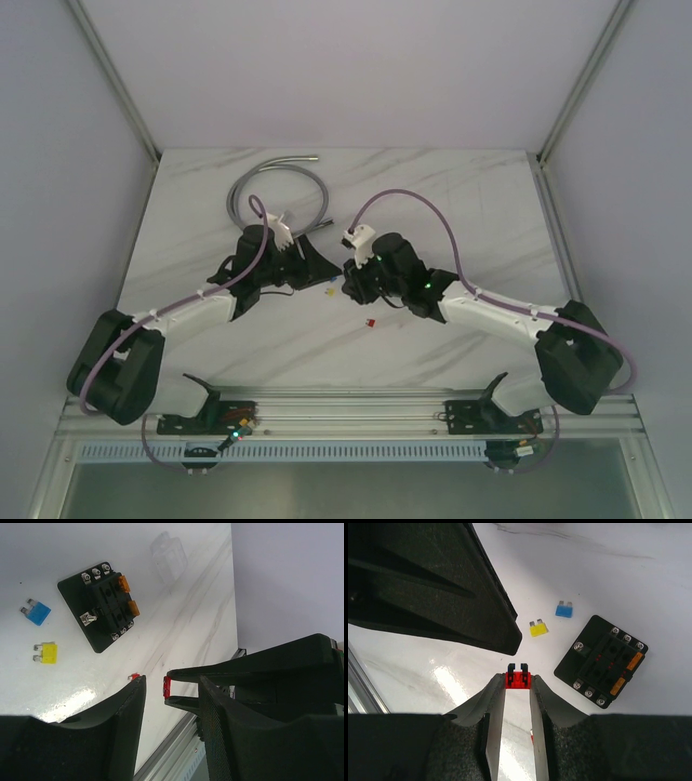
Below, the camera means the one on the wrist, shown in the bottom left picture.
the fuse box at column 99, row 606 grasp width = 6.9 cm
